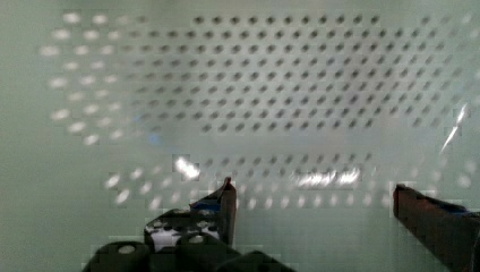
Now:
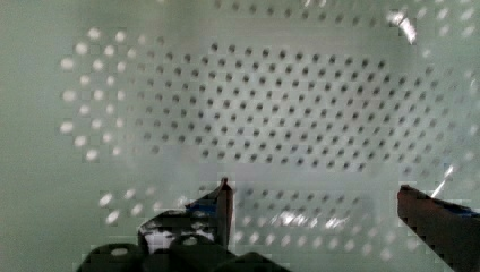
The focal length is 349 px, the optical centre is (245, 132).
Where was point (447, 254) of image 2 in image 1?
on the gripper
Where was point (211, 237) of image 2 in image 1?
on the gripper
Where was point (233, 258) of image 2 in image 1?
on the gripper
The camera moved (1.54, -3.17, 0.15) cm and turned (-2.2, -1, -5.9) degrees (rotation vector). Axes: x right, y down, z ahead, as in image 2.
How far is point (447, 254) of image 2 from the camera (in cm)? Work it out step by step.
Match in image 1: it moves with the camera, so can't triangulate
Depth by eye ≈ 13.1 cm
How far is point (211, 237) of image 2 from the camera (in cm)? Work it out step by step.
Match in image 1: it moves with the camera, so can't triangulate
Depth by eye ≈ 10.8 cm
